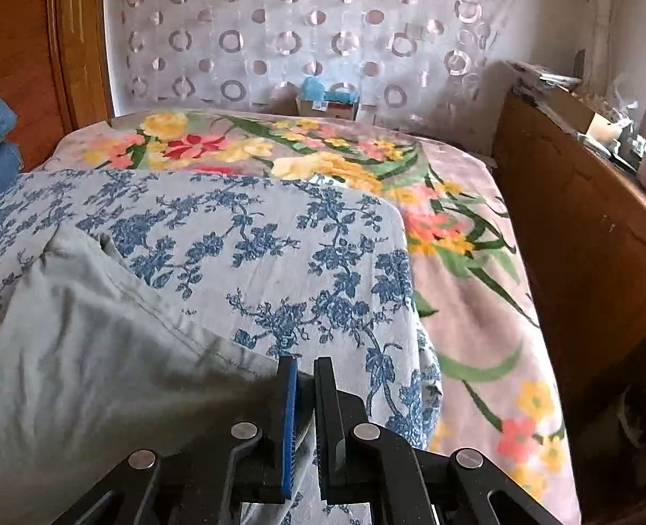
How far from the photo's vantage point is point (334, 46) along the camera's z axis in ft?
5.409

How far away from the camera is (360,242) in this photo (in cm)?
27.3

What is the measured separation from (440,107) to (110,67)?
218.0 centimetres

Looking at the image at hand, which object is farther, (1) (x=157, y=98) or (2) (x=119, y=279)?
(1) (x=157, y=98)

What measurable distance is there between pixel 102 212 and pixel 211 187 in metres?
0.114

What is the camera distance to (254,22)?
1.543 meters

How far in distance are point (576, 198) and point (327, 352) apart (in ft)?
4.587

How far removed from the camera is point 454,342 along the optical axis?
1.719 ft

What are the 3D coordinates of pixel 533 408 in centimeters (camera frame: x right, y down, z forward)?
(34.9, 22.8, 42.8)

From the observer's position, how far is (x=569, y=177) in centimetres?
110.7

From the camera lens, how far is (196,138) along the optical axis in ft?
3.248

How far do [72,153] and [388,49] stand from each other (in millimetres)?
1671

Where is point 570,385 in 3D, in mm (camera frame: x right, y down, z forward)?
(931, 429, 932)

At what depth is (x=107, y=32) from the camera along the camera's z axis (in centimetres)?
147.6

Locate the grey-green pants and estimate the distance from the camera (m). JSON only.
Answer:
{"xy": [57, 348], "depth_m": 0.145}

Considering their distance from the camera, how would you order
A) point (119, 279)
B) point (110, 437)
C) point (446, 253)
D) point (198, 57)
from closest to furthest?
point (110, 437) < point (119, 279) < point (446, 253) < point (198, 57)

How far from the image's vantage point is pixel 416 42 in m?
1.563

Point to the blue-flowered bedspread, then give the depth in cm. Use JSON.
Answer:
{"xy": [254, 240], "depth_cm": 26.4}

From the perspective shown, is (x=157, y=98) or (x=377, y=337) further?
(x=157, y=98)
